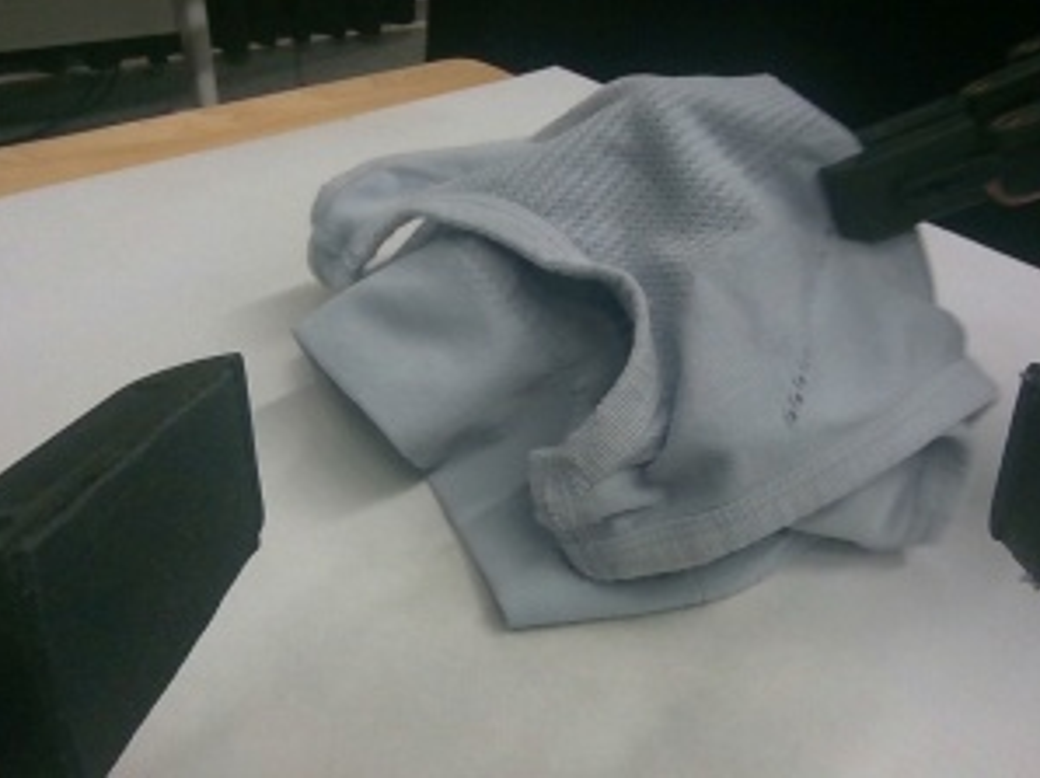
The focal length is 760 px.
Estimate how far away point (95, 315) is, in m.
0.29
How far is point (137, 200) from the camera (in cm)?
35.8
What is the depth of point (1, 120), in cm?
166.8
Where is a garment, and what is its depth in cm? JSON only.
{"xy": [675, 385], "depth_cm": 19.7}
